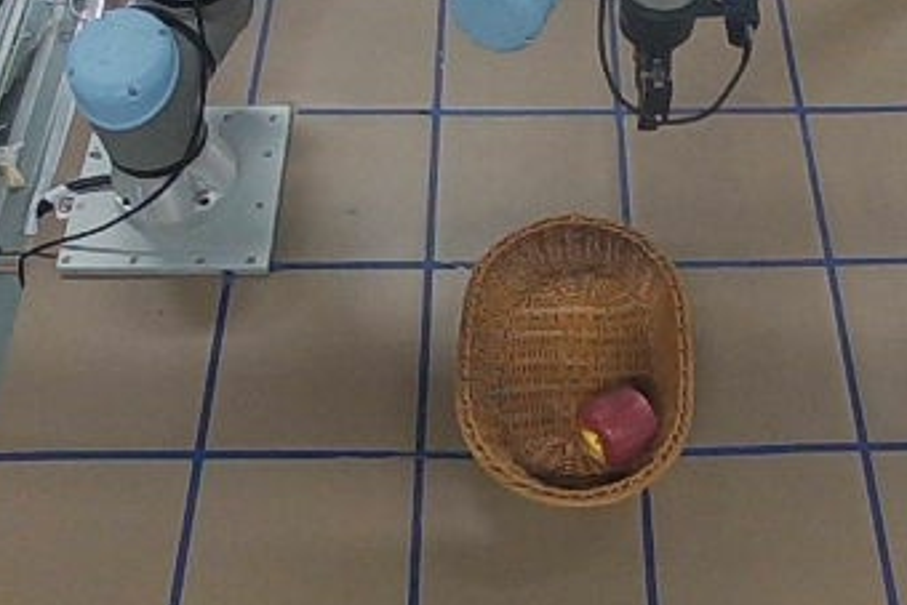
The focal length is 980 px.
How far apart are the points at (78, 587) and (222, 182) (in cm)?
48.1
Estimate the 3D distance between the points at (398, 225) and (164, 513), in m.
0.429
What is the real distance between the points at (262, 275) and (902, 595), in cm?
79.2
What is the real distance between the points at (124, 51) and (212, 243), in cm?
24.9
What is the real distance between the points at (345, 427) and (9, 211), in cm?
152.3
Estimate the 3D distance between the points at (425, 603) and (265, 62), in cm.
77.7
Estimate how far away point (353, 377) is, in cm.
111.0
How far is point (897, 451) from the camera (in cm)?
105.9
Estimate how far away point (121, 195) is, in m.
1.190
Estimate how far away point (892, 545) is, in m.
1.008
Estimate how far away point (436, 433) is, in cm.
107.8
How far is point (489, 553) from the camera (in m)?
1.008
